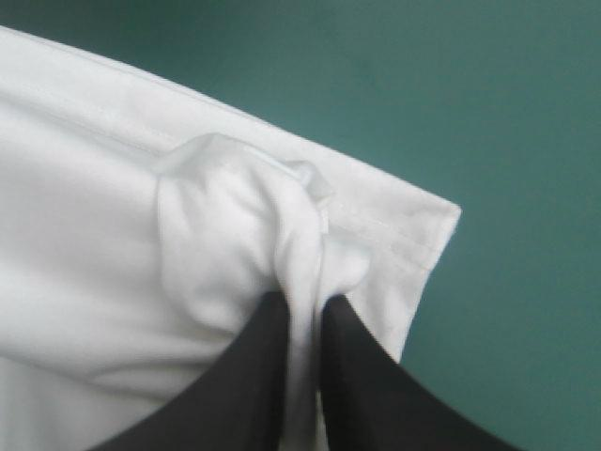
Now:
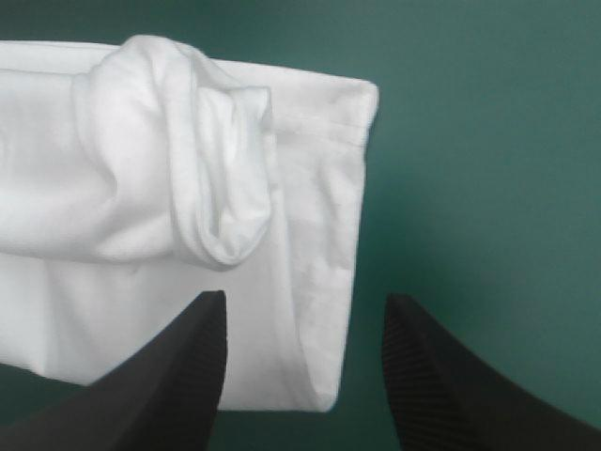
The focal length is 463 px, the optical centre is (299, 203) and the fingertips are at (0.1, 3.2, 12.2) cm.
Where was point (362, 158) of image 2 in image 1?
[425, 283]
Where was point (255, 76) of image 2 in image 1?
[331, 164]
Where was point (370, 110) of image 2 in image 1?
[448, 234]
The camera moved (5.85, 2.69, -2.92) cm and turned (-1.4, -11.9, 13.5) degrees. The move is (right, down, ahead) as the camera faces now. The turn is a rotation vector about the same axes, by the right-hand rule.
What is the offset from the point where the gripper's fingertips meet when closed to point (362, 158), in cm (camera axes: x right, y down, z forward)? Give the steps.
Same point in image 1: (425, 283)
Lens distortion: small
Without the rotation = (425, 283) rotated by (1.4, 11.9, -13.5) degrees = (550, 232)
Shift in x = 550 - 362 = 188 px
Pixels from centre = 550 - 299 = 251 px
Depth = (focal length * move right - pixels from centre * move ahead) / shift = (463 * 5.85 - 251 * (-2.92)) / 188 = (2708.55 - (-732.92)) / 188 = 3441.47 / 188 = 18.3 cm
Right of the camera = (x - centre x) * depth / focal length = (362 - 299) * 18.3 / 463 = 2.5 cm
Down from the camera = (y - centre y) * depth / focal length = (158 - 203) * 18.3 / 463 = -1.8 cm
Offset = (right, down, depth) - fingertips = (2.5, -1.8, 18.3) - (0.1, 3.2, 12.2) = (2.4, -5.0, 6.1) cm
Between the fingers? no
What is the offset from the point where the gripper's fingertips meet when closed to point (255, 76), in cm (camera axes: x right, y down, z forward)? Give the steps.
Same point in image 1: (331, 164)
Lens distortion: small
Without the rotation = (331, 164) rotated by (1.4, 11.9, -13.5) degrees = (418, 133)
Shift in x = 418 - 255 = 163 px
Pixels from centre = 418 - 299 = 119 px
Depth = (focal length * move right - pixels from centre * move ahead) / shift = (463 * 5.85 - 119 * (-2.92)) / 163 = (2708.55 - (-347.48)) / 163 = 3056.03 / 163 = 18.7 cm
Right of the camera = (x - centre x) * depth / focal length = (255 - 299) * 18.7 / 463 = -1.8 cm
Down from the camera = (y - centre y) * depth / focal length = (76 - 203) * 18.7 / 463 = -5.1 cm
Offset = (right, down, depth) - fingertips = (-1.8, -5.1, 18.7) - (0.1, 3.2, 12.2) = (-1.9, -8.3, 6.5) cm
Between the fingers? no
